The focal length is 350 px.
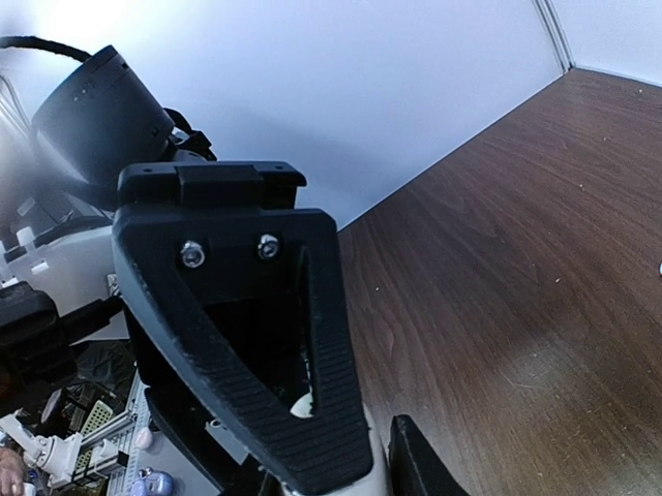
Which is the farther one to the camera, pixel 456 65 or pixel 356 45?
pixel 456 65

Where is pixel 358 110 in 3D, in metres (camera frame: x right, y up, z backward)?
(0.040, 0.246, -0.604)

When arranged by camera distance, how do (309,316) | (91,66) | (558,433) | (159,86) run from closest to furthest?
1. (309,316)
2. (91,66)
3. (558,433)
4. (159,86)

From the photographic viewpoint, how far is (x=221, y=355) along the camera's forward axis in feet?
0.227

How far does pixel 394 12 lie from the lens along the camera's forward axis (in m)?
0.525

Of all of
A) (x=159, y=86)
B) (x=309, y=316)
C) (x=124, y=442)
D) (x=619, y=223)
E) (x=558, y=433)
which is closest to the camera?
(x=309, y=316)

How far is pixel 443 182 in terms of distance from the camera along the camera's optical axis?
57.3cm

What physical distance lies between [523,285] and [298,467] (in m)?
0.357

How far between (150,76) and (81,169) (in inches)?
19.68

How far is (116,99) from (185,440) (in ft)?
0.467

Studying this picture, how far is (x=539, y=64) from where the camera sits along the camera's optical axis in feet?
1.985

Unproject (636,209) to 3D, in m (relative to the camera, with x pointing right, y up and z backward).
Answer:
(0.345, 0.042, -0.298)

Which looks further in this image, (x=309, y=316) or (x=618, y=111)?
(x=618, y=111)

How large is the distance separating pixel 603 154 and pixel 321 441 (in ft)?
1.701

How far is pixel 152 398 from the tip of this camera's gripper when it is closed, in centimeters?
6.5

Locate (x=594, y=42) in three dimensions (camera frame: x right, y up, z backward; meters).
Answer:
(0.515, 0.405, -0.485)

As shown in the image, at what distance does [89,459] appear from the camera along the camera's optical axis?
58.2 centimetres

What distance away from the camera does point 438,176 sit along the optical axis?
595 mm

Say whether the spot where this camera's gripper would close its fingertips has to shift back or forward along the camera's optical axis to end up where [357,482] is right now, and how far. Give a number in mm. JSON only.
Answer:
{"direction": "back", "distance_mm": 32}

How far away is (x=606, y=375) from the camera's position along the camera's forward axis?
0.223m

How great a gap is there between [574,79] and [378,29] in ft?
1.332

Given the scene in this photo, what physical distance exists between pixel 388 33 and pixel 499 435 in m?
0.619

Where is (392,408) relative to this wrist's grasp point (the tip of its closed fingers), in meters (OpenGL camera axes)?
(0.058, -0.117, -0.248)

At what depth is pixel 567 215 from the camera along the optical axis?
36.2 centimetres

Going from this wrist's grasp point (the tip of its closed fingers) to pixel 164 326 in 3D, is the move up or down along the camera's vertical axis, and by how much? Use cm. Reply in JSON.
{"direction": "up", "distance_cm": 3.7}

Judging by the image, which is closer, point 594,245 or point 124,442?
point 594,245

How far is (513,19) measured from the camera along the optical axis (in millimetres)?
551
